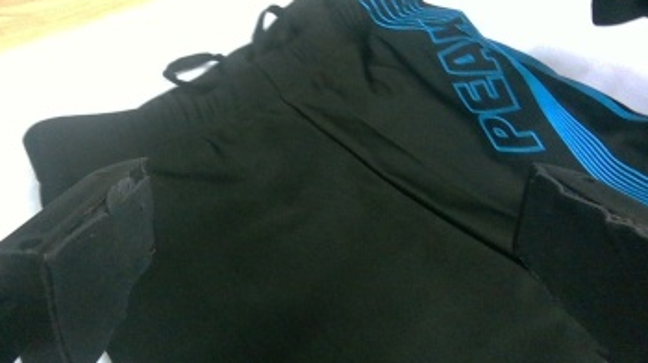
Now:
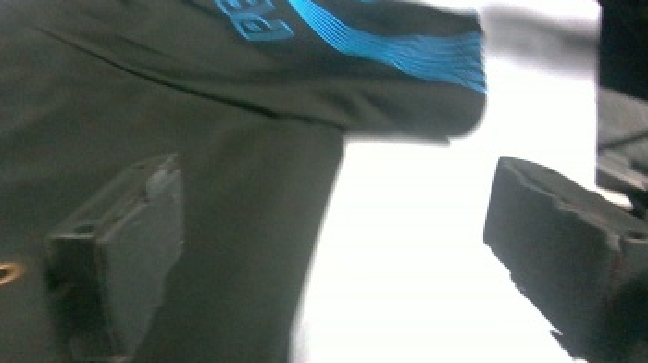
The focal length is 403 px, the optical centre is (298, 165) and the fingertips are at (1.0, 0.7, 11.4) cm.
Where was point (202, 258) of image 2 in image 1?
out of view
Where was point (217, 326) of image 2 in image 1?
out of view
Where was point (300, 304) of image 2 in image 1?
out of view
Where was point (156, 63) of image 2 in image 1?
[405, 169]
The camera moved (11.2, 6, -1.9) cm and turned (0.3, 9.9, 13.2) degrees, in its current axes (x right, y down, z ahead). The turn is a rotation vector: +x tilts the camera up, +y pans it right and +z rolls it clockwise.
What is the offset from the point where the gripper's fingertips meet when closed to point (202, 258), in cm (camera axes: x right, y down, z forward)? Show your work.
Match in image 1: out of view, so can't triangulate
Depth ≈ 18.4 cm
Right of the camera = (x - centre x) × depth / focal length = (202 - 298) × 18.4 / 403 = -4.4 cm
Down from the camera = (y - centre y) × depth / focal length = (258 - 165) × 18.4 / 403 = 4.2 cm
Offset = (right, down, depth) - fingertips = (-4.4, 4.2, 18.4) - (1.0, 0.7, 11.4) = (-5.4, 3.5, 7.0) cm
If I closed now, would that point be between the fingertips? no
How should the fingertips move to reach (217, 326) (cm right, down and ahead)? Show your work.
Match in image 1: out of view, so can't triangulate
Depth ≈ 16.5 cm
Right of the camera = (x - centre x) × depth / focal length = (217 - 298) × 16.5 / 403 = -3.3 cm
Down from the camera = (y - centre y) × depth / focal length = (326 - 165) × 16.5 / 403 = 6.6 cm
Offset = (right, down, depth) - fingertips = (-3.3, 6.6, 16.5) - (1.0, 0.7, 11.4) = (-4.3, 5.9, 5.1) cm
If I closed now, would that point be between the fingertips? no
